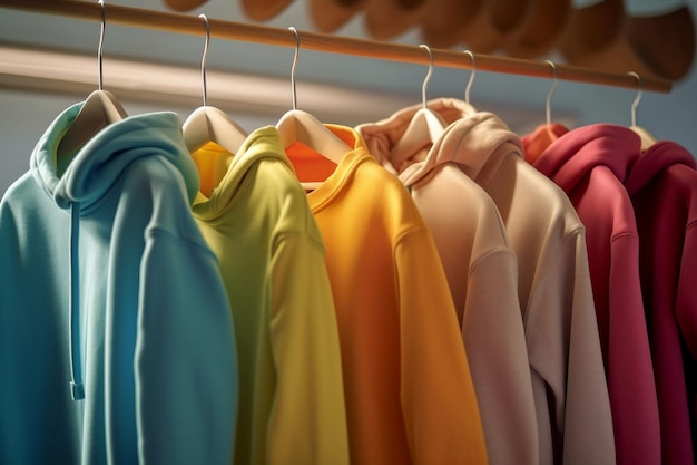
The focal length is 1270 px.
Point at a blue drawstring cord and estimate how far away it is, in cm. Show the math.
Pixel: (75, 304)
Opposite edges: (75, 202), (77, 398)
Span in the image = sqrt((77 - 75)^2 + (398 - 202)^2) = 196 px
Real span: about 23.4 cm
Distance from the camera = focal length * real span / span in the image = 1270 * 23.4 / 196 = 151.6 cm
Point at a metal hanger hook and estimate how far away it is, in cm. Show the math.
Pixel: (205, 59)
Opposite edges: (204, 105), (205, 15)
Span in the image = sqrt((205 - 204)^2 + (105 - 15)^2) = 90 px
Real span: about 12.3 cm
Distance from the camera = focal length * real span / span in the image = 1270 * 12.3 / 90 = 173.6 cm
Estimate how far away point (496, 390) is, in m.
1.560
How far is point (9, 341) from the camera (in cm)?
155.3
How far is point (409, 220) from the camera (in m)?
1.547
